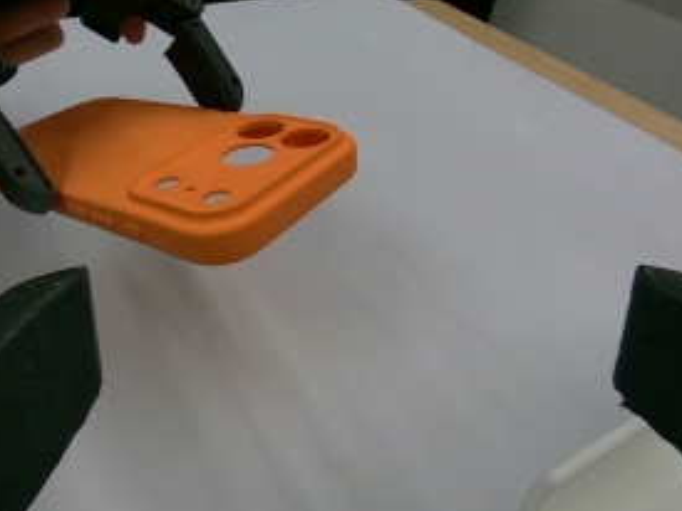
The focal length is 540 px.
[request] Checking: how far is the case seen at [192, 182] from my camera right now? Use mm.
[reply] Roughly 156 mm.
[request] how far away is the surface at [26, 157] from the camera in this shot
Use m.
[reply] That's 0.159 m.
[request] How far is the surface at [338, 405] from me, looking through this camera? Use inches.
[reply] I'd estimate 9.1 in.
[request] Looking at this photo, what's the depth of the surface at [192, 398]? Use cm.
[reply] Around 22.5 cm.
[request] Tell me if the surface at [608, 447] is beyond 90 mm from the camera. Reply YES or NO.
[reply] YES
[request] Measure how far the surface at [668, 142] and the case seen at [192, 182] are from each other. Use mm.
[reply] Around 457 mm.
